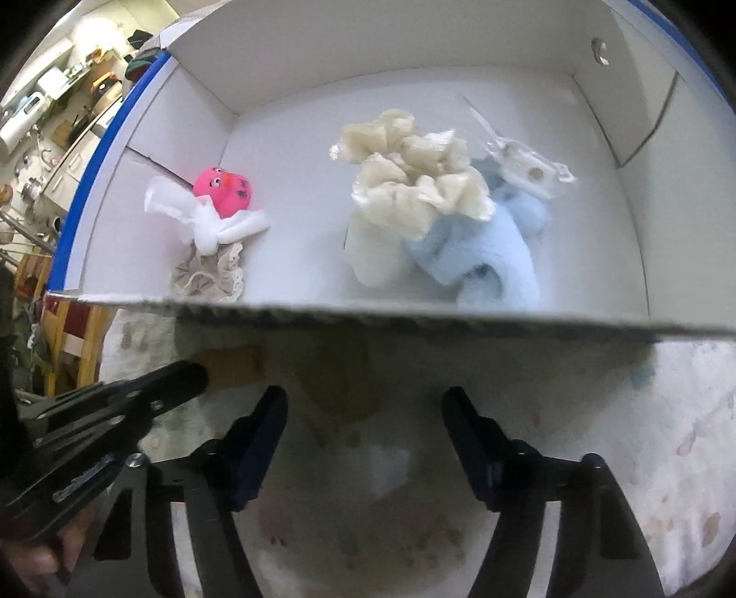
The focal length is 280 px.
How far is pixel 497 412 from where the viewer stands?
11.3 centimetres

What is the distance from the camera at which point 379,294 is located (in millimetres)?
141

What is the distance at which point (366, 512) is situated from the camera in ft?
0.370

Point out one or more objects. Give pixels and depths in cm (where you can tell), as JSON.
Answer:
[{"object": "beige lace scrunchie", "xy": [209, 276]}, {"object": "pink toy", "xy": [223, 188], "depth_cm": 15.8}, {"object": "white cloth", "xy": [207, 225], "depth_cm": 15.3}, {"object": "cream scrunchie", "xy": [414, 179]}]

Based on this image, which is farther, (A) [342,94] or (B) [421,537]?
(A) [342,94]

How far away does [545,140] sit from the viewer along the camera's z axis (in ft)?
0.405

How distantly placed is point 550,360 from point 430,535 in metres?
0.099

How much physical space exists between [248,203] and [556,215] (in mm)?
200

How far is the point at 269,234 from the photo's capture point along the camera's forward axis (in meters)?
0.172

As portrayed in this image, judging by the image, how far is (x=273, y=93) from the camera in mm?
194

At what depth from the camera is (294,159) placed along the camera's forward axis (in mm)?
178

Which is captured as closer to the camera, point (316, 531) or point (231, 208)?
point (316, 531)

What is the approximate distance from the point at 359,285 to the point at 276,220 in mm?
78

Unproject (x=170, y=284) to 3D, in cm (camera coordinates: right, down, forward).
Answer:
(-15.4, -2.8, 18.4)

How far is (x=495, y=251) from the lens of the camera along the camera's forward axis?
8.0 cm

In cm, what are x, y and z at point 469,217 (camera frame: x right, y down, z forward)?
(3.1, -3.1, 7.7)

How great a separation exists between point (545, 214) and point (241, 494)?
0.145 meters

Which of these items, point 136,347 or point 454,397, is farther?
point 136,347
